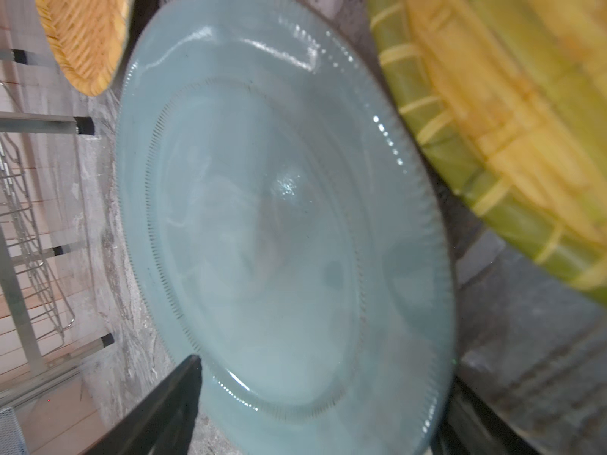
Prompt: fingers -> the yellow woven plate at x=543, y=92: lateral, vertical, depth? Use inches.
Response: 2.0 to the right / 3.4 up / 0.0 forward

